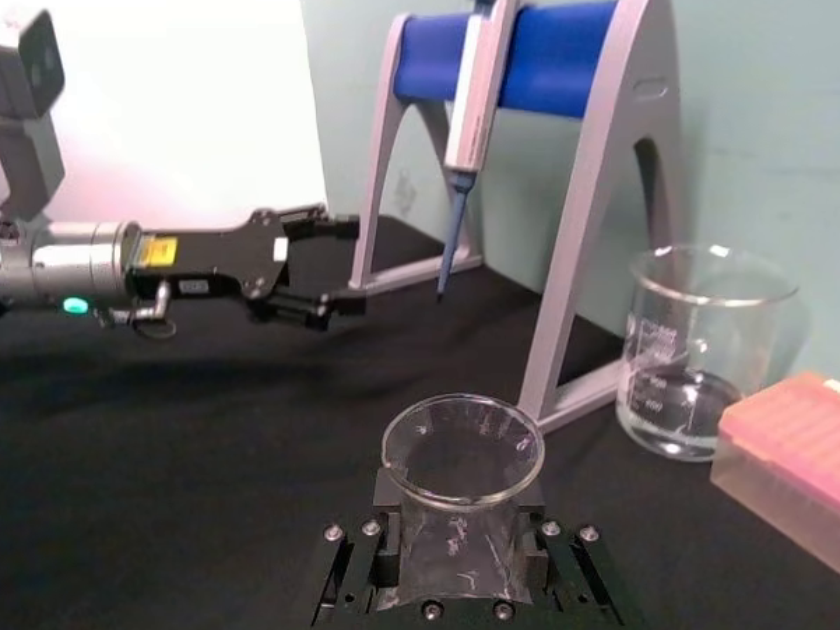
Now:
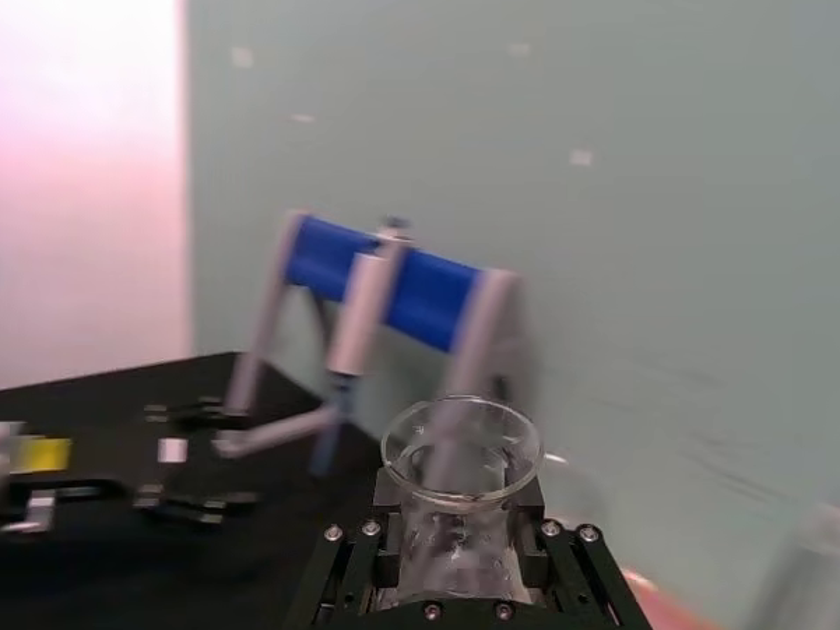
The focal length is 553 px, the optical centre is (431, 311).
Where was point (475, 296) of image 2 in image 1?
[611, 29]
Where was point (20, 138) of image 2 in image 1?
[147, 20]
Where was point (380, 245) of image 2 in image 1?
[487, 2]
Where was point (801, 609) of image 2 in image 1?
out of view
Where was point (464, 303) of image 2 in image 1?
[597, 48]
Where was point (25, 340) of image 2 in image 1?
[183, 223]
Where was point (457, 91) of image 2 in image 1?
out of view
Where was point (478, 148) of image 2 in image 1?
out of view
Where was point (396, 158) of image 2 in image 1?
out of view
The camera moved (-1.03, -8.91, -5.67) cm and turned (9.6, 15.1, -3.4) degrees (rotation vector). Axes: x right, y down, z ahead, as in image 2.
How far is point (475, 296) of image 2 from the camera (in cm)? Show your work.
Same point in image 1: (611, 29)
Lens distortion: small
Corrected for the turn = (611, 29) rotated by (-9.6, -15.1, 3.4) degrees = (465, 154)
Shift in y = 154 − 296 = -142 px
Pixels from centre = 154 − 311 = -157 px
Depth = (focal length × move down − pixels from centre × move ahead) / shift = (553 × (-8.91) − (-157) × (-5.67)) / (-142) = (-4927.23 − 890.19) / (-142) = -5817.42 / (-142) = 41.0 cm
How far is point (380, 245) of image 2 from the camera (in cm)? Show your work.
Same point in image 1: (487, 2)
Lens distortion: small
Corrected for the turn = (487, 2) rotated by (-9.6, -15.1, 3.4) degrees = (356, 113)
Shift in y = 113 − 245 = -132 px
Pixels from centre = 113 − 311 = -198 px
Depth = (focal length × move down − pixels from centre × move ahead) / shift = (553 × (-8.91) − (-198) × (-5.67)) / (-132) = (-4927.23 − 1122.66) / (-132) = -6049.89 / (-132) = 45.8 cm
